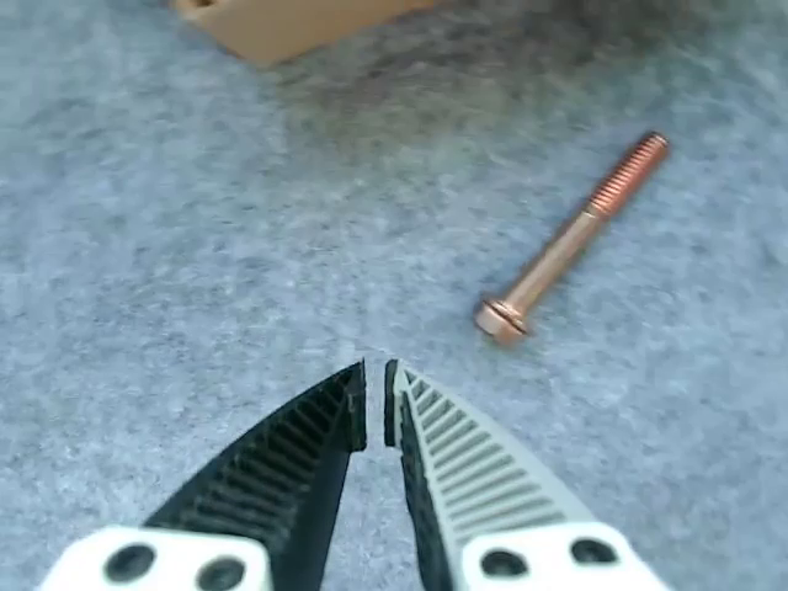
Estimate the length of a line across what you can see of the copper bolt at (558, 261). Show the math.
Real size: about 7.2 cm
Endpoints: (490, 334), (666, 150)
Size in pixels = sqrt((666 - 490)^2 + (334 - 150)^2) = 255 px
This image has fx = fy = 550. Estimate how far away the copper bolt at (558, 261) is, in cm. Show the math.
Distance = focal length * real size / size in pixels = 550 * 7.2 / 255 = 15.5 cm
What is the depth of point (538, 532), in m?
0.077
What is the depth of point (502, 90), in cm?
15.9
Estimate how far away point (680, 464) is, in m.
0.180
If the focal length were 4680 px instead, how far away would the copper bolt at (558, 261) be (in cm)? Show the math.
Distance = focal length * real size / size in pixels = 4680 * 7.2 / 255 = 132.1 cm
